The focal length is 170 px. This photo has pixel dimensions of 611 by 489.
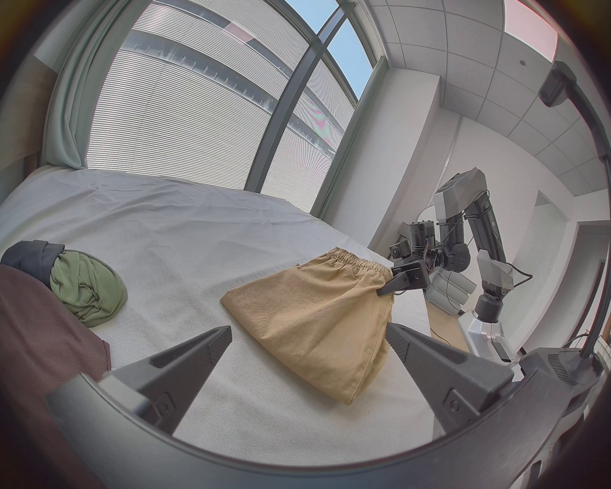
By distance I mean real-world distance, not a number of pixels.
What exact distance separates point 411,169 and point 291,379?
8.527 ft

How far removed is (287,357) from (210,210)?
0.606 meters

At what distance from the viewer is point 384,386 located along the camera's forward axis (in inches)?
8.28

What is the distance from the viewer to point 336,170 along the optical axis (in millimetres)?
1979

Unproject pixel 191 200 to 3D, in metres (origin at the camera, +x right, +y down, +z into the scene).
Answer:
(-0.487, -0.190, 0.609)

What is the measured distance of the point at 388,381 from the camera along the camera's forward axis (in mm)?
222

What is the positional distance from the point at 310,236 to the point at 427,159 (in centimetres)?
260.0

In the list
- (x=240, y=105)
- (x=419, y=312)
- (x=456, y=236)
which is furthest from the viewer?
(x=240, y=105)

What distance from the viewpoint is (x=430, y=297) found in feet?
6.292

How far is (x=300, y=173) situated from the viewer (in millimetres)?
1745

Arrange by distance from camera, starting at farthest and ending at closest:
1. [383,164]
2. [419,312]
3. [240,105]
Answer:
[383,164] > [240,105] > [419,312]

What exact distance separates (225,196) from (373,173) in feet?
5.816

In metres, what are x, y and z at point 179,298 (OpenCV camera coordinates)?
(-0.201, 0.086, 0.217)

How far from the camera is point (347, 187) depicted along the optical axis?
206.9cm

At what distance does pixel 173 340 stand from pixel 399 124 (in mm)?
2601

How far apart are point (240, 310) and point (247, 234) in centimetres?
34.9

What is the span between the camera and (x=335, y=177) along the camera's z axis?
2.048m

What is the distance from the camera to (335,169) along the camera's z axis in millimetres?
1967

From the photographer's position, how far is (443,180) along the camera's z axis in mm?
1984

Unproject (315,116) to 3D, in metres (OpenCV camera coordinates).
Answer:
(0.107, -1.343, 1.467)

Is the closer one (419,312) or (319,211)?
(419,312)

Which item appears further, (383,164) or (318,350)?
(383,164)

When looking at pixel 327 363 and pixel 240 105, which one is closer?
pixel 327 363
